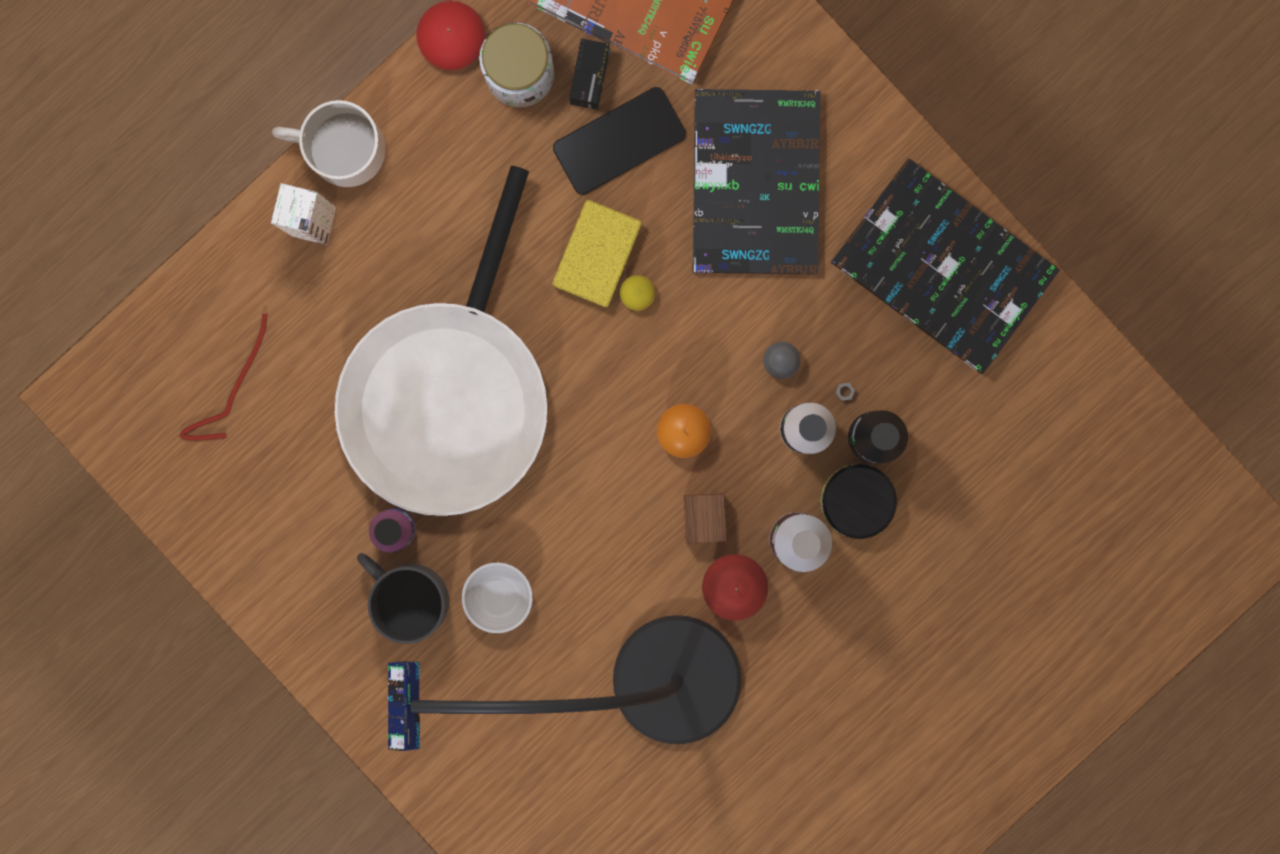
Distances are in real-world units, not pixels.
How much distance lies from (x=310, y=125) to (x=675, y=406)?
0.52 m

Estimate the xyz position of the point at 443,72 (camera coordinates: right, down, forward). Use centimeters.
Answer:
(-22.5, -40.6, 340.0)

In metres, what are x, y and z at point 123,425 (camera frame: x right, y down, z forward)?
(-0.591, -0.002, 3.396)

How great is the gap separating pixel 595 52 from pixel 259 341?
505 mm

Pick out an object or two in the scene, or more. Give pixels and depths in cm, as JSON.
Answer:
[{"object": "box", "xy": [303, 214], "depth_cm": 319.3}, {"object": "mug", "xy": [405, 601], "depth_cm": 339.2}]

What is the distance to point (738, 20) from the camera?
340.1 cm

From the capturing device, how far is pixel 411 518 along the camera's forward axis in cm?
337.5

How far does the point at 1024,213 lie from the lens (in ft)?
13.27

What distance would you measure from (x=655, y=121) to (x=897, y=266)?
322 millimetres

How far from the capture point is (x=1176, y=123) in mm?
4047

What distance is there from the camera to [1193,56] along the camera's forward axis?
4048mm

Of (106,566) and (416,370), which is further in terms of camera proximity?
(106,566)

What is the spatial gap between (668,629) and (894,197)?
21.82 inches

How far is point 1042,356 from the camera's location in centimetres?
339.9

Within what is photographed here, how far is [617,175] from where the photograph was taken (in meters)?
3.39

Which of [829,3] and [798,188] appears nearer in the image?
[798,188]

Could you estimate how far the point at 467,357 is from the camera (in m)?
3.39
